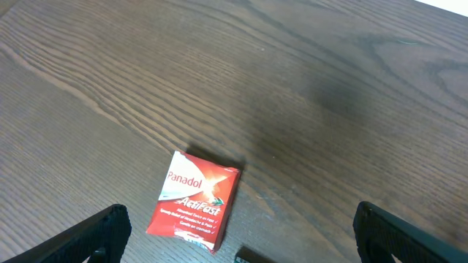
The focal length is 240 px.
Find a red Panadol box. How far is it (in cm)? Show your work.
Location: (191, 215)
Opposite edges: (183, 238), (206, 161)
Span in pixels = √((206 - 183)² + (238 - 161)²) = 80 px
Real span ≈ 7.7 cm
Distance = focal length · real span / span in pixels = 240 · 7.7 / 80 = 23.1 cm
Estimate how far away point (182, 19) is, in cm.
35.0
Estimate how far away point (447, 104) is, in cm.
27.9
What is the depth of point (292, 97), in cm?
29.6
